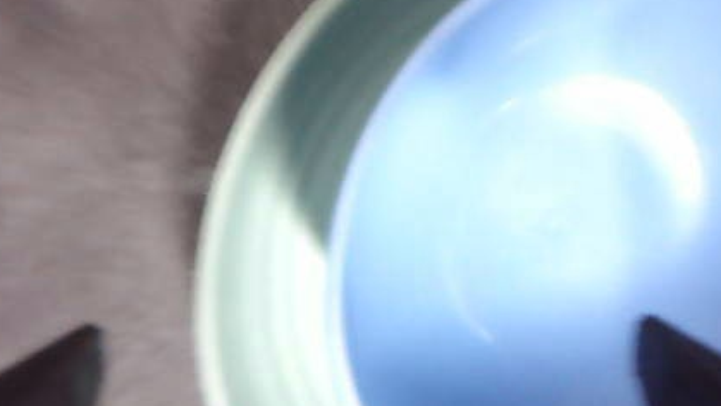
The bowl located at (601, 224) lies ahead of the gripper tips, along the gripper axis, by 8.2 cm.
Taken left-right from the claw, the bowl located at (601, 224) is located 5.9 cm right.
